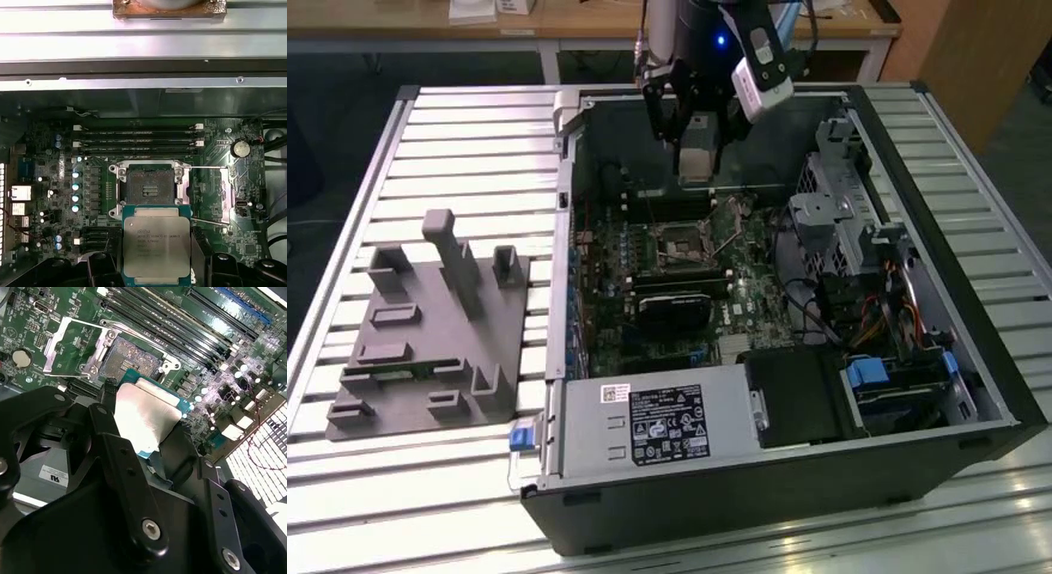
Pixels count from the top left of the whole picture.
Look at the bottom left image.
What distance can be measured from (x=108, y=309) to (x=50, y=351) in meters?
0.077

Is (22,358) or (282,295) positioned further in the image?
(22,358)

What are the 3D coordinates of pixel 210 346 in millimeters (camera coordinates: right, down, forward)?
(73, -92, 265)

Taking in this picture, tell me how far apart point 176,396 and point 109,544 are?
10.2 cm

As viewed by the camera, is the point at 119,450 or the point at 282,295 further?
the point at 282,295

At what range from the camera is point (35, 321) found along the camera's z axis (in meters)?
0.242

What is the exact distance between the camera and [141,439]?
15.8 cm

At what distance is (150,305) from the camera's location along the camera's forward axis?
238 mm

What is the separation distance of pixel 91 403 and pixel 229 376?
21.9 centimetres

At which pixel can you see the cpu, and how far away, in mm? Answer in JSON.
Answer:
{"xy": [141, 409], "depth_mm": 145}

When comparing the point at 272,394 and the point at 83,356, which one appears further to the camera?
the point at 272,394

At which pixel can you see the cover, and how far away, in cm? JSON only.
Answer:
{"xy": [53, 346], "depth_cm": 21.0}

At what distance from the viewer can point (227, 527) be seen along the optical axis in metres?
0.080

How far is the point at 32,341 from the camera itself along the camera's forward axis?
253mm

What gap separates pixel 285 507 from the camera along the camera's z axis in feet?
0.700

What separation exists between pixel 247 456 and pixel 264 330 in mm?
140

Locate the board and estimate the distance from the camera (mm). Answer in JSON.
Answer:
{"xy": [31, 322], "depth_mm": 242}

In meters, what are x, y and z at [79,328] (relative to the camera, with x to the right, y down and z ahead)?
(-0.069, -0.110, 0.248)

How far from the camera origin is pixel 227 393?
0.292 meters

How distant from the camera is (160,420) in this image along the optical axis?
151 mm
